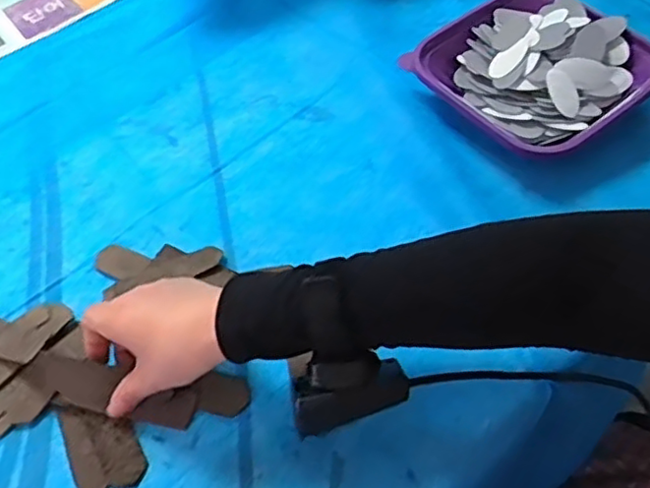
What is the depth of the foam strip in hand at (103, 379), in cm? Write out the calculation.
Edges: (24, 371), (196, 409)
Physical span ≈ 12.3 cm
Span in pixels = √((196 - 24)² + (409 - 371)²) = 176 px
Focal length ≈ 640 px
Depth = focal length × physical span / span in pixels = 640 × 12.3 / 176 = 44.7 cm
